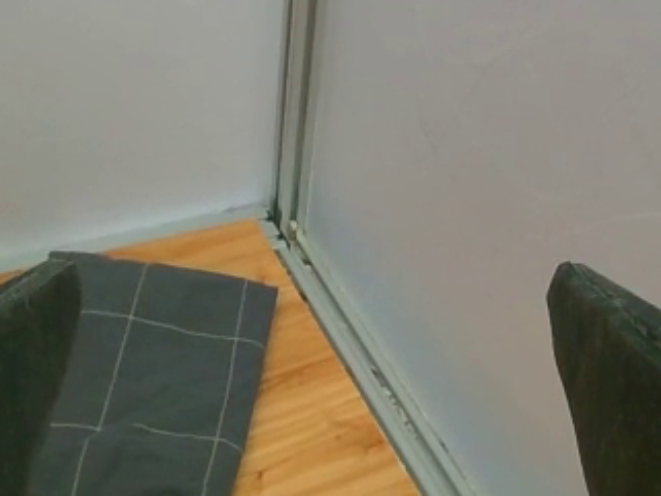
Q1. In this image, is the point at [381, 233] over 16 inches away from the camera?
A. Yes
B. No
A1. A

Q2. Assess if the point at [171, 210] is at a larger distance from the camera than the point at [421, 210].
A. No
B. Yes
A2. B

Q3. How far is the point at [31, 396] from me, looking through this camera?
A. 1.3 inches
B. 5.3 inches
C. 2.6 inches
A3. B

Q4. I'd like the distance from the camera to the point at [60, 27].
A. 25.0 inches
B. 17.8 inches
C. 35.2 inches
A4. A

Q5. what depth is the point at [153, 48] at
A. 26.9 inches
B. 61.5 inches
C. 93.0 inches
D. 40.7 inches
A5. A

